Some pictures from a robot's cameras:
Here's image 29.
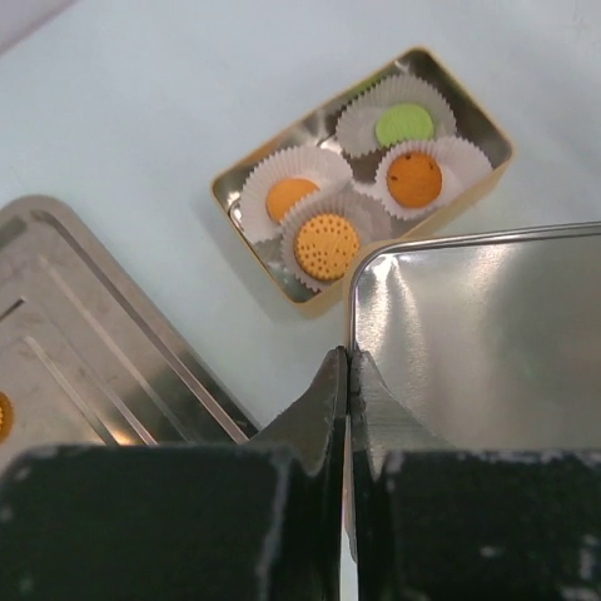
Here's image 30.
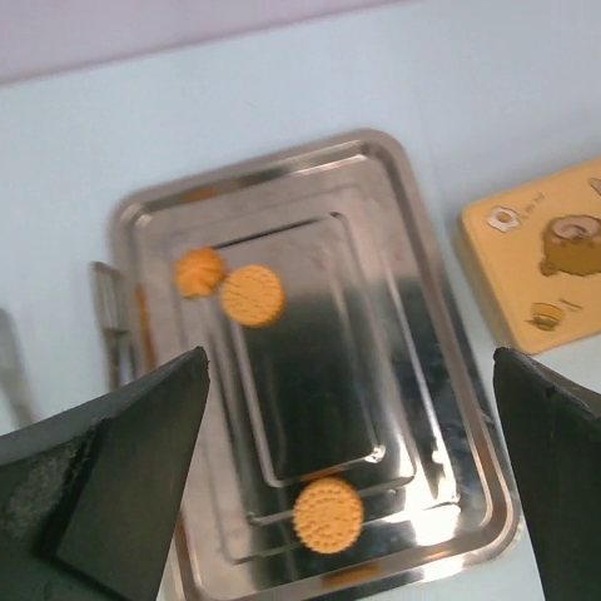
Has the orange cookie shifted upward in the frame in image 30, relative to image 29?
no
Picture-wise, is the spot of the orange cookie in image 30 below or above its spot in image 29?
below
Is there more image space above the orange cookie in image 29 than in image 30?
no
